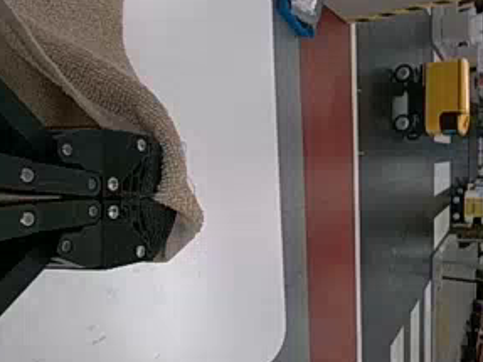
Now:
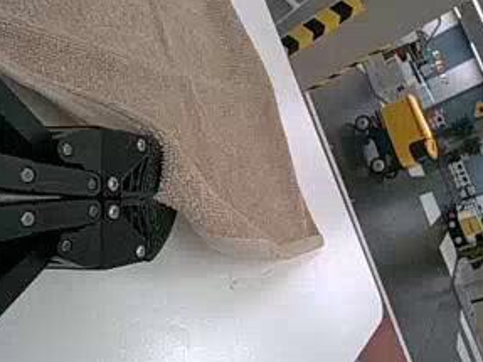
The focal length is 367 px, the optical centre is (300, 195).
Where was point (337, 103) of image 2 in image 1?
[384, 42]
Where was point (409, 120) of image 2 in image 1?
[452, 87]
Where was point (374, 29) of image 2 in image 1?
out of view
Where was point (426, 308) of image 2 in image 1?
[395, 273]
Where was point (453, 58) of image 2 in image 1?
out of view
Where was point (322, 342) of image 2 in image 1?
out of view
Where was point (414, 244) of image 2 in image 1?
[409, 210]
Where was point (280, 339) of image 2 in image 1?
out of view
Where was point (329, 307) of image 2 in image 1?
[196, 356]
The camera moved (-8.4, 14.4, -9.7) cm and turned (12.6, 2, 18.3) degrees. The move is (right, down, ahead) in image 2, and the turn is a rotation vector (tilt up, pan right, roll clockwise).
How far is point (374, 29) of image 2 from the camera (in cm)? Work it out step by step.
Same point in image 1: out of view, so can't triangulate
Depth ≈ 244.0 cm
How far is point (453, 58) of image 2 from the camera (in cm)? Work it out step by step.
Same point in image 1: out of view, so can't triangulate
Depth ≈ 1350.2 cm
